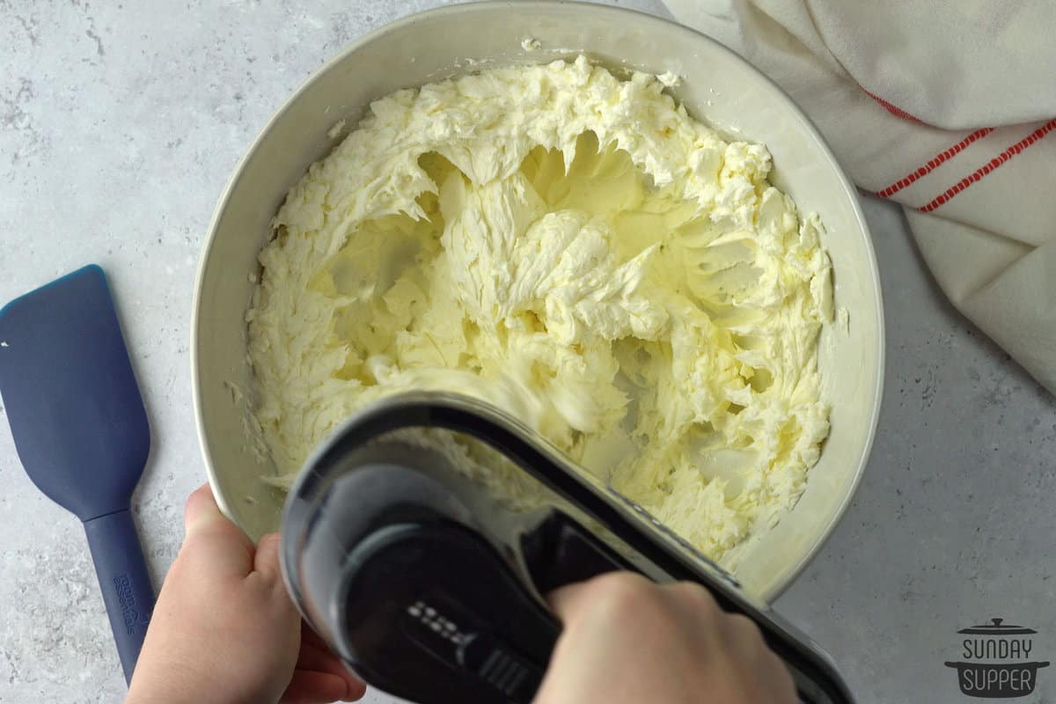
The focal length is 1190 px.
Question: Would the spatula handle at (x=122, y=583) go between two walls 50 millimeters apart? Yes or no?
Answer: yes

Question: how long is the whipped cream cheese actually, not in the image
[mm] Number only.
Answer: 220

